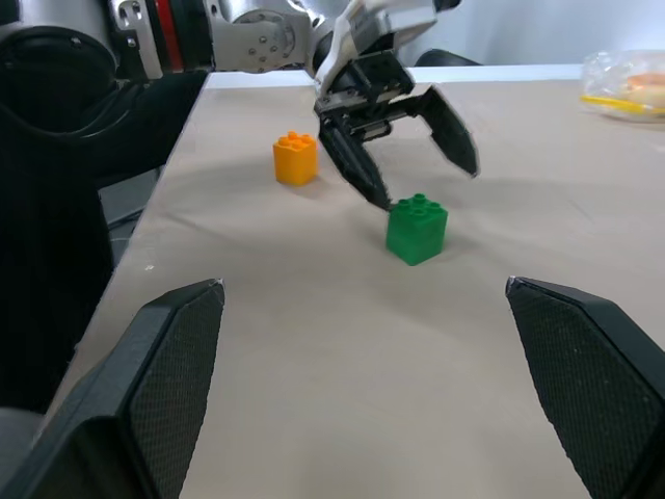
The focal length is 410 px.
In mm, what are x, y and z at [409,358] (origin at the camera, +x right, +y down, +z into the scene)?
(45, 59, 221)

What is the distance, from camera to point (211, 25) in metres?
0.289

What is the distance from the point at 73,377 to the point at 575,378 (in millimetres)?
229

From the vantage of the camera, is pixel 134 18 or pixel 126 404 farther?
pixel 134 18

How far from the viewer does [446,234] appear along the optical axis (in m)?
0.317

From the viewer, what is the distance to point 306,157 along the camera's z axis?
367 millimetres

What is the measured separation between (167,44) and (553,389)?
12.19 inches

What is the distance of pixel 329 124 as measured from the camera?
277mm

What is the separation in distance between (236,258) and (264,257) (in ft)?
0.066

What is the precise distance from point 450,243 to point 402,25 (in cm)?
15.2

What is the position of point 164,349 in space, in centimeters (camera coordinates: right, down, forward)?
(-2.6, 1.7, 6.7)

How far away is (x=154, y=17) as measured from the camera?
27.4 centimetres

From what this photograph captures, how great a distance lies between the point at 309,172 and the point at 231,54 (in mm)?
117

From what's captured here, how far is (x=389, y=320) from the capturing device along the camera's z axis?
0.802 ft

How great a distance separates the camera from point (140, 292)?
0.268 meters

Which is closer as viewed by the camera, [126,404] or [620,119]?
[126,404]

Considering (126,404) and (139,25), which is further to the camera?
(139,25)

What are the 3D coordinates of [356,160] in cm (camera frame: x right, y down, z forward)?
(2.0, -5.7, 26.8)

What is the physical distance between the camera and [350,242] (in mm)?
310

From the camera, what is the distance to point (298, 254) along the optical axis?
298 mm

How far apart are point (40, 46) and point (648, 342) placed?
1.023 feet

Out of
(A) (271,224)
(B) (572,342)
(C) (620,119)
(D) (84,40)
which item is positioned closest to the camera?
(B) (572,342)

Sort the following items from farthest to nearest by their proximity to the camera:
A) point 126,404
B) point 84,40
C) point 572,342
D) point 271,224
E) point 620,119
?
point 620,119 → point 271,224 → point 84,40 → point 572,342 → point 126,404
